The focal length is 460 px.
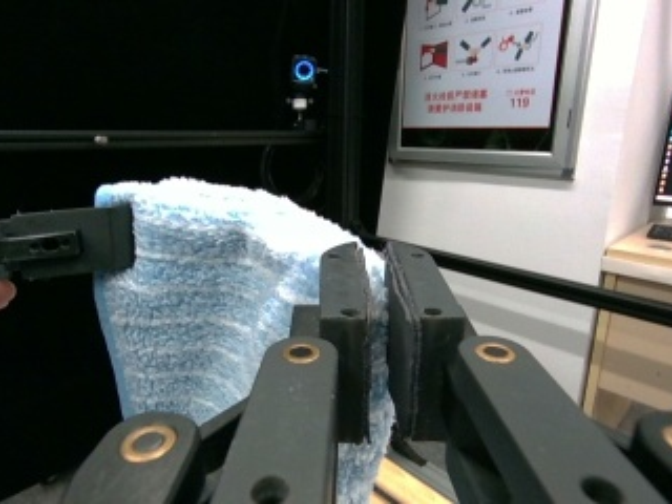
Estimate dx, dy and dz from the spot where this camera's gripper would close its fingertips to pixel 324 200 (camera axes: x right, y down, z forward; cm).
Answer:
(-4.6, -17.8, 141.1)

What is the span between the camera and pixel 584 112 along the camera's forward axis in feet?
3.887

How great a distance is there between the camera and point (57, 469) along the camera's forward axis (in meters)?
1.331

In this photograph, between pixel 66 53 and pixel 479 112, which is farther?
pixel 479 112

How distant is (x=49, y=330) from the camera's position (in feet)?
3.931

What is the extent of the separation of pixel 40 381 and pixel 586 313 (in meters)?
1.513

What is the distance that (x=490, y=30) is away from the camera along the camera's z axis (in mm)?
1299

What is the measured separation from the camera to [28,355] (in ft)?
3.872

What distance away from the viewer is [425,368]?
0.081 meters

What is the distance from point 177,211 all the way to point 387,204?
1561 mm

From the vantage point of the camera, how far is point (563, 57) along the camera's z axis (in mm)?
1181

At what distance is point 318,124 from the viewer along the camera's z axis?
4.717 feet

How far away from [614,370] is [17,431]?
5.419 feet

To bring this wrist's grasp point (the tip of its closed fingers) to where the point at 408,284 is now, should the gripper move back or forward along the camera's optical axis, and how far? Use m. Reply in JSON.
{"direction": "back", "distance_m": 0.022}

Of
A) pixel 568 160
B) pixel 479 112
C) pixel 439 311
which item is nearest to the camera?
pixel 439 311

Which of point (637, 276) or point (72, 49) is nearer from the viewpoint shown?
point (72, 49)

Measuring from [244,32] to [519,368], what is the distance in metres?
1.377

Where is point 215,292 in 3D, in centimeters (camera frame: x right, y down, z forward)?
(-4.0, 1.4, 15.2)

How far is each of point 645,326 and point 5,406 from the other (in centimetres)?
170.2

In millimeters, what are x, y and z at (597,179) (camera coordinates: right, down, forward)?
(683, -189, 1189)

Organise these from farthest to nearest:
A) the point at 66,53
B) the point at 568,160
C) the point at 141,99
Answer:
the point at 568,160
the point at 141,99
the point at 66,53

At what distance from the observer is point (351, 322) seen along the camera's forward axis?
7.8cm

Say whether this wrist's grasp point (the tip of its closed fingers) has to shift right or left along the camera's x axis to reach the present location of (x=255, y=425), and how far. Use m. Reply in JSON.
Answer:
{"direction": "left", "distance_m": 0.018}

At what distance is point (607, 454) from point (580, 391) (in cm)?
149.9

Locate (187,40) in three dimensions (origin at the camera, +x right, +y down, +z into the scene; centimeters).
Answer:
(-37.9, -54.1, 116.1)

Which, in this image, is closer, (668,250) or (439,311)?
(439,311)

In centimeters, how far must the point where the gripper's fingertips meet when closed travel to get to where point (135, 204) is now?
10.6
